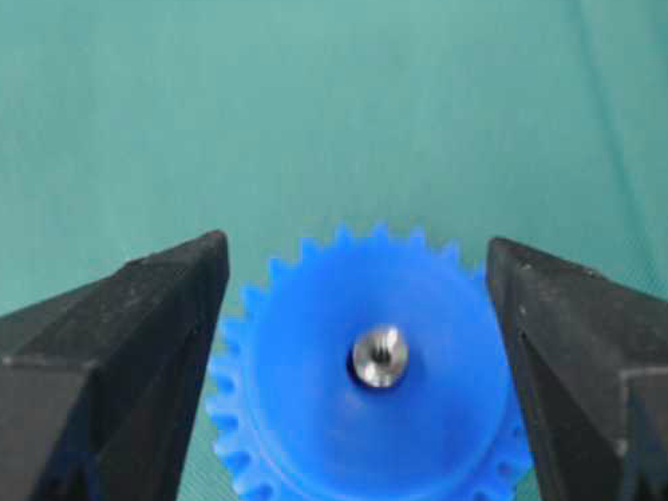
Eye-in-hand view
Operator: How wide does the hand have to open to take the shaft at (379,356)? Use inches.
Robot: 0.5 in
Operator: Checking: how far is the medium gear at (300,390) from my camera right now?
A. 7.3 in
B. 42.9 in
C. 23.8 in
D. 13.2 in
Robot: A
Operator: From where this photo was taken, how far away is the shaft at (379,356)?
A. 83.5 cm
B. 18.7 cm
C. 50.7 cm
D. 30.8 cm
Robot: B
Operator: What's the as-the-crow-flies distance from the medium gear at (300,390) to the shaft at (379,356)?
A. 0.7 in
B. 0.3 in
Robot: A
